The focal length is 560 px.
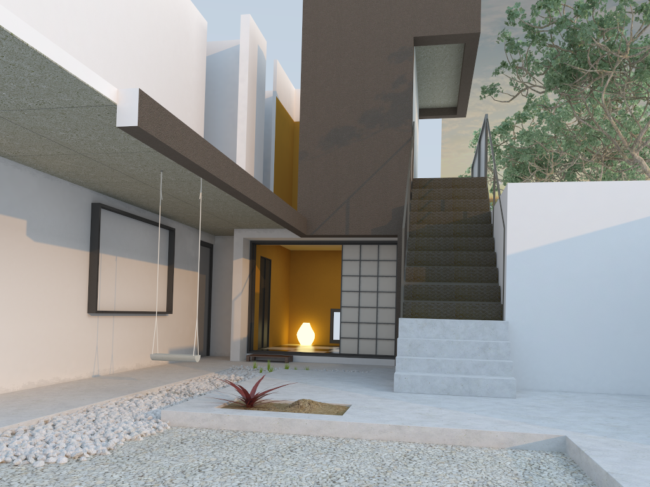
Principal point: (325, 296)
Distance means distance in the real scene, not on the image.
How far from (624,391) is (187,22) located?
8146 millimetres

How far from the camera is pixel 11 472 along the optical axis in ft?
9.66

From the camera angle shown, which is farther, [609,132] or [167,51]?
[609,132]

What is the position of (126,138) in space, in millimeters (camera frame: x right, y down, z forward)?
(-1596, -1267, 4494)

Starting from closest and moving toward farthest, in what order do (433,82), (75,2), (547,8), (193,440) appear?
(193,440), (75,2), (547,8), (433,82)

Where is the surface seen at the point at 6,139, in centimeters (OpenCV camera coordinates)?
(-262, -129, 461)

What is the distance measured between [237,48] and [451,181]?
481 centimetres

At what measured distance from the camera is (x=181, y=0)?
342 inches

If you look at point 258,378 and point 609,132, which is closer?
point 258,378

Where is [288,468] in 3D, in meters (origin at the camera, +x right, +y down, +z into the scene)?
(-0.21, 0.97, 3.15)

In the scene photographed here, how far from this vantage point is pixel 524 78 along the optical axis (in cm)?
1970

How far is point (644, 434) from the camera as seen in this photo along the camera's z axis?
378 centimetres

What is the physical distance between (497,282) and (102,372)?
4.92m

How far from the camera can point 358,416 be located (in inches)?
164

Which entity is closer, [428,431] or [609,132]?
[428,431]

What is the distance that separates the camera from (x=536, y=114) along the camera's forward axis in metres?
14.2

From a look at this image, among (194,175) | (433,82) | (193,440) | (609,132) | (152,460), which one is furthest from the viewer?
(433,82)

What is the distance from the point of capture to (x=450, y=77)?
10365 millimetres

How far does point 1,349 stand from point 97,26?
3915mm

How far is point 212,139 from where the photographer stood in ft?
33.8

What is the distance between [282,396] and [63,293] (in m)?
2.77

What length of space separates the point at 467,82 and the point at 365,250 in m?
3.72

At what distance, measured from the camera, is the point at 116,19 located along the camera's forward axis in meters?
6.94
